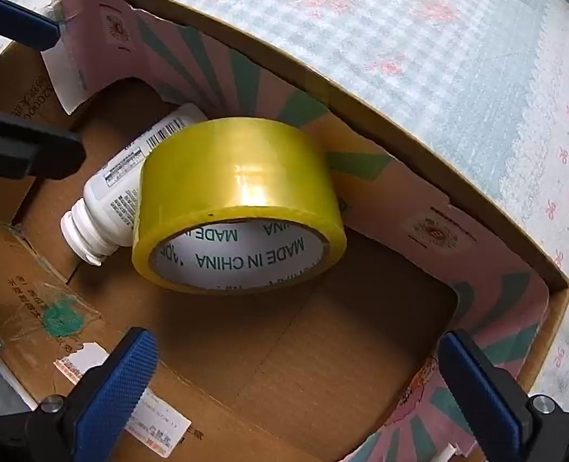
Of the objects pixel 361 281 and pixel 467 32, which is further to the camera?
pixel 467 32

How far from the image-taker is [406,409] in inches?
6.32

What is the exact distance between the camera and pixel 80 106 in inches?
7.97

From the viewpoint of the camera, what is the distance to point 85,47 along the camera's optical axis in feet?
0.562

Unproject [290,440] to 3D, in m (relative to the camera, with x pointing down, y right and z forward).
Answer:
(0.130, 0.003, 0.179)

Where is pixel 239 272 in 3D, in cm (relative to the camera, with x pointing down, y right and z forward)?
(2.1, -2.3, 16.6)

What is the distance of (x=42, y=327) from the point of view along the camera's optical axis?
129 millimetres

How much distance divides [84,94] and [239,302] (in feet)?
0.605

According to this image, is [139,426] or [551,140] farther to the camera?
[551,140]

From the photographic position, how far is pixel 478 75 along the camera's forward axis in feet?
0.746

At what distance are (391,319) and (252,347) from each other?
8.6cm

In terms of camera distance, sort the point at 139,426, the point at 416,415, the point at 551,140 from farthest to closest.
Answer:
the point at 551,140, the point at 416,415, the point at 139,426

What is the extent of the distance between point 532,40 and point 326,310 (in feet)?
1.156

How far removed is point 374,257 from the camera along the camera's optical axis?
0.648ft

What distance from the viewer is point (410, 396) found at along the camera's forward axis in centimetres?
16.6

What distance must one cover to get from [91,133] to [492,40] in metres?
0.361

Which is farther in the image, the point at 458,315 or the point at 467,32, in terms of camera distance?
the point at 467,32

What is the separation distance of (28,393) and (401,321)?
7.97 inches

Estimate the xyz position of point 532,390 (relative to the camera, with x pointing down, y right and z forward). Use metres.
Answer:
(0.124, 0.192, 0.184)

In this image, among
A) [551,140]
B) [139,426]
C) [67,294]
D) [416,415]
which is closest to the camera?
[139,426]

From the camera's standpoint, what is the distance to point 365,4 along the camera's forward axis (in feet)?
0.786

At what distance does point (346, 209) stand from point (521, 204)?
0.493 ft

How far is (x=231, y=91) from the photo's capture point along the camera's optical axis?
0.160 metres
